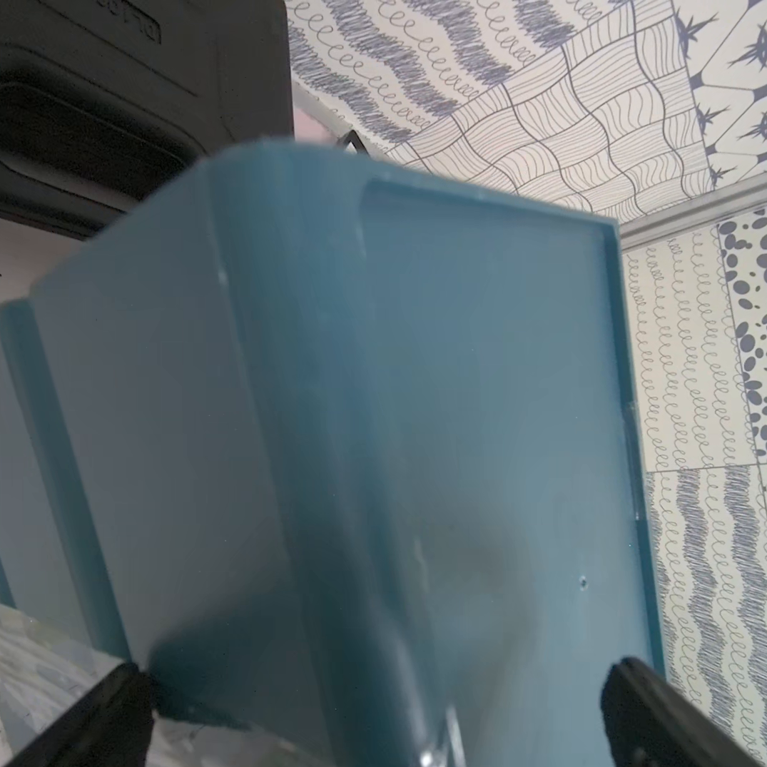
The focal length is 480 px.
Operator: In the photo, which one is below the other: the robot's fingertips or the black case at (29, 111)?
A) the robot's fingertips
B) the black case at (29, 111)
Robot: A
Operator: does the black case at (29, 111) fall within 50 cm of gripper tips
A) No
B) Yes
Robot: B
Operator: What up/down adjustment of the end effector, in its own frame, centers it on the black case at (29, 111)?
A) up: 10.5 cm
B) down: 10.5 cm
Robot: A
